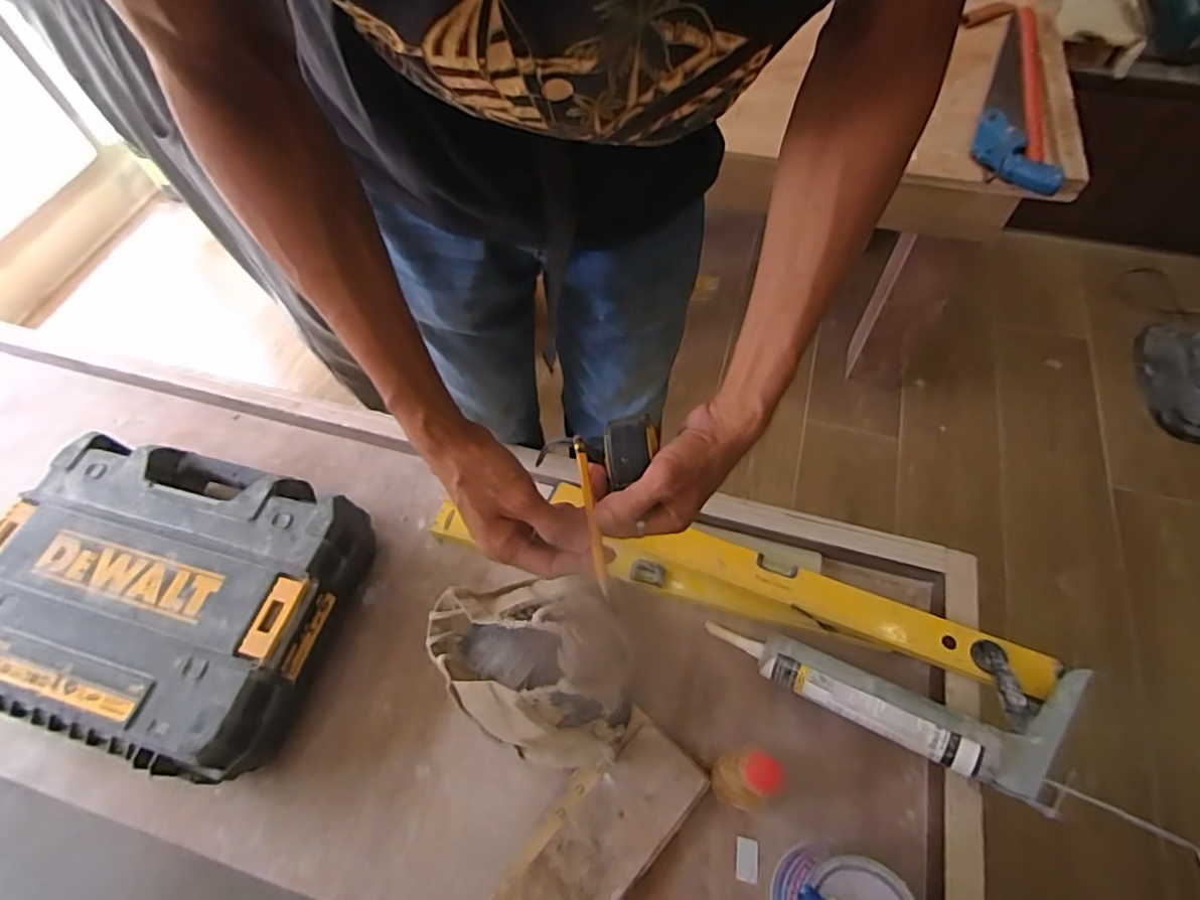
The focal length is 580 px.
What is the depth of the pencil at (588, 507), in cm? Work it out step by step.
Edge pixels: (578, 438), (605, 595)
Actual span across the view ≈ 11.6 cm
Span in the image = sqrt((605 - 578)^2 + (595 - 438)^2) = 159 px
Distance from the camera = focal length * actual span / span in the image = 580 * 11.6 / 159 = 42.3 cm
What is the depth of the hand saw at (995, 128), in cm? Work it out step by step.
Edge pixels: (1002, 2), (1035, 194)
Actual span across the view ≈ 29.7 cm
Span in the image = sqrt((1035 - 1002)^2 + (194 - 2)^2) = 195 px
Distance from the camera = focal length * actual span / span in the image = 580 * 29.7 / 195 = 88.3 cm
